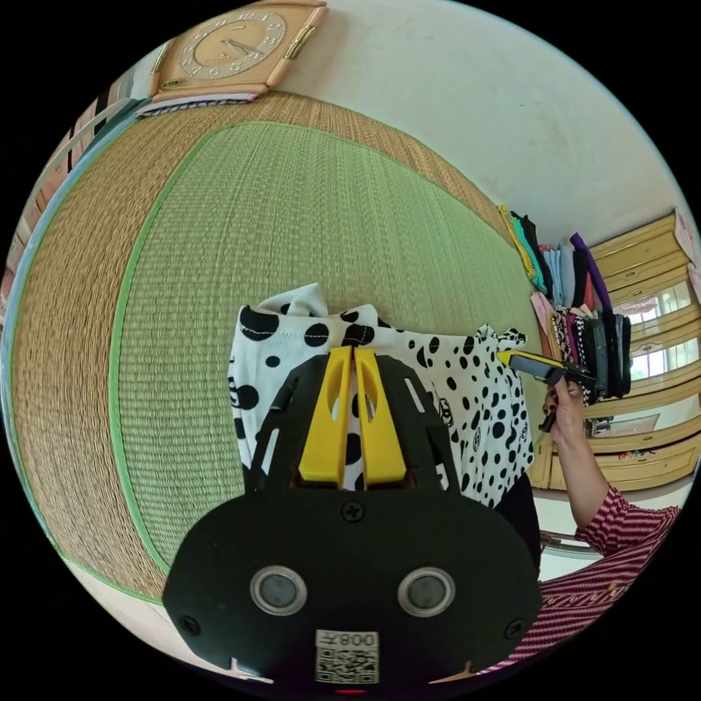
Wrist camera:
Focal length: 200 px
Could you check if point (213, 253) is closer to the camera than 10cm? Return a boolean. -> False
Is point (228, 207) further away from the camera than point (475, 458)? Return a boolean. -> False
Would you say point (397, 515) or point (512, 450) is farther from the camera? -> point (512, 450)
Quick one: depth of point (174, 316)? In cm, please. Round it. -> 17
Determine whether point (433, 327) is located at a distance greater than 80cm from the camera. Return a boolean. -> False
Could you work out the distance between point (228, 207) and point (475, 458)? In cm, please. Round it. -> 61
